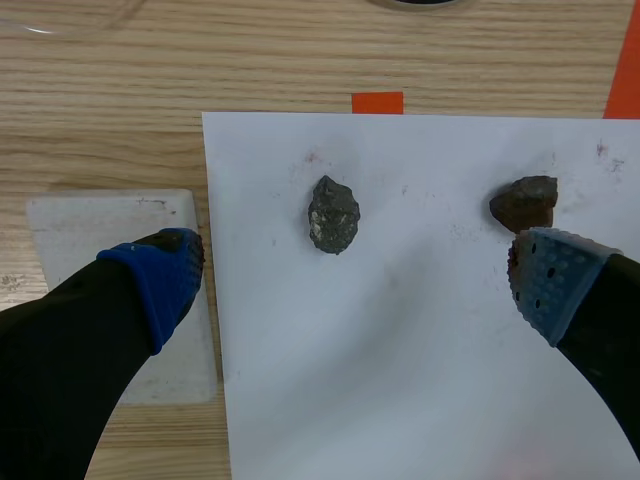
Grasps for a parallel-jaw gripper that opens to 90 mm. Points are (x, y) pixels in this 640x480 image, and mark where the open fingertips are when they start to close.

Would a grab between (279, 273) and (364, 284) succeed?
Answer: No

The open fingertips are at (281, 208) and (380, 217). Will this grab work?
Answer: Yes

